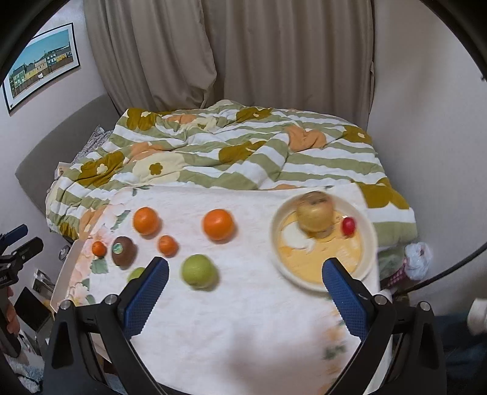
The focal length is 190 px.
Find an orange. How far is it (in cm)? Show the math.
Location: (218, 225)
Edge pixels: (213, 210), (223, 239)
Size in the image = √((223 - 213)² + (239 - 210)²) = 31 px
Physical size ≈ 5.5 cm
Depth = focal length × physical size / size in the image = 190 × 5.5 / 31 = 33.7 cm
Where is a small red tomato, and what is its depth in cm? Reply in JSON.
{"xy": [349, 222], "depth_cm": 30.3}
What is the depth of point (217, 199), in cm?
40.7
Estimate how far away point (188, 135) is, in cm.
93.8
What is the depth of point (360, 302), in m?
0.063
